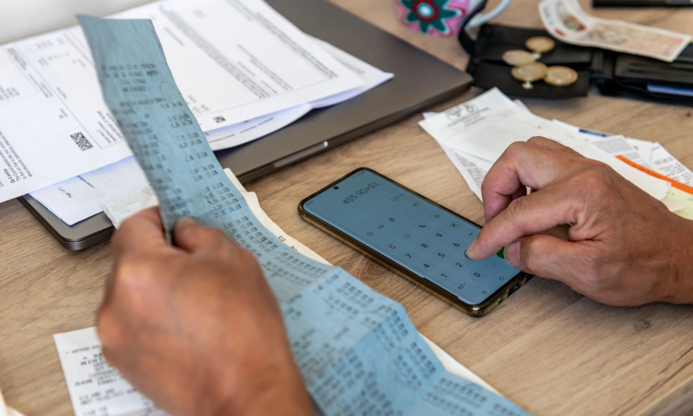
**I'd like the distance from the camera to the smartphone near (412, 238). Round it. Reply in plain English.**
The distance from the camera to the smartphone near (412, 238) is 60 cm.

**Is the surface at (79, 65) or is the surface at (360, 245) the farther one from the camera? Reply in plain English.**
Of the surface at (79, 65) and the surface at (360, 245), the more remote from the camera is the surface at (79, 65).

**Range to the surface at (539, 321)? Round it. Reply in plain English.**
The image puts the surface at (539, 321) at a depth of 56 cm.

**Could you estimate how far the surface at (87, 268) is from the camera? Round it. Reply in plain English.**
The surface at (87, 268) lies at roughly 60 cm from the camera.

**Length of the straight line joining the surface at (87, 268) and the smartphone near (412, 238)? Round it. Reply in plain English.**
The distance from the surface at (87, 268) to the smartphone near (412, 238) is 19 cm.

